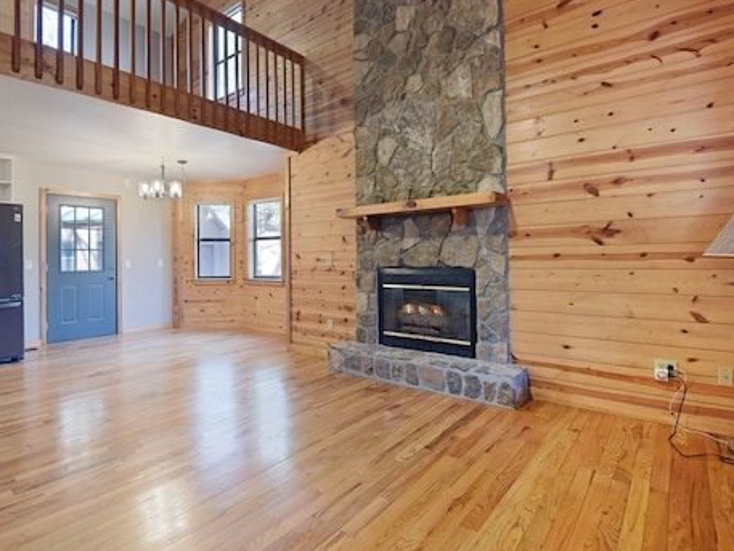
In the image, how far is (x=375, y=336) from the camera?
14.7 feet

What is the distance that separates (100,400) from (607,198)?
4.10 metres

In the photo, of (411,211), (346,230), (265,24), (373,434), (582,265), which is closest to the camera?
(373,434)

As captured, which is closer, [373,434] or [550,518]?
[550,518]

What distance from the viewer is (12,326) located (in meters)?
4.57

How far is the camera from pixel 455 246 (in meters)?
3.94

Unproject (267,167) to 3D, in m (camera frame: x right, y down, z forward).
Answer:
(-1.44, -1.54, 6.05)

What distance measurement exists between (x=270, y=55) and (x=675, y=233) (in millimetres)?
4790

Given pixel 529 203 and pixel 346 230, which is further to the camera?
pixel 346 230

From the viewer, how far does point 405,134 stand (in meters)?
4.24

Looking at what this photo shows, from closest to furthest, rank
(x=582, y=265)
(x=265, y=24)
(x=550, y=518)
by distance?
(x=550, y=518), (x=582, y=265), (x=265, y=24)

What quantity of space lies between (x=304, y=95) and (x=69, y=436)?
4.18m

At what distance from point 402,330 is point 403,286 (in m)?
0.42

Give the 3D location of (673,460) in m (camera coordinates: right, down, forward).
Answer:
(1.65, 1.00, 2.58)

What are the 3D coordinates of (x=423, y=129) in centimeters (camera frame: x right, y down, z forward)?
(51, -138, 412)

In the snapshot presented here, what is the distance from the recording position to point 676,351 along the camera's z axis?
9.98 ft

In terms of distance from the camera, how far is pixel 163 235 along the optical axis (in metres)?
6.91

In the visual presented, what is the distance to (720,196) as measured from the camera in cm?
287

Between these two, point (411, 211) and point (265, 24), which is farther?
point (265, 24)

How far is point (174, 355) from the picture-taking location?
4908 mm

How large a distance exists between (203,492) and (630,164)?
331 centimetres

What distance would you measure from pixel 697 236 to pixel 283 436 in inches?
114

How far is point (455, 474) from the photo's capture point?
2.34 metres
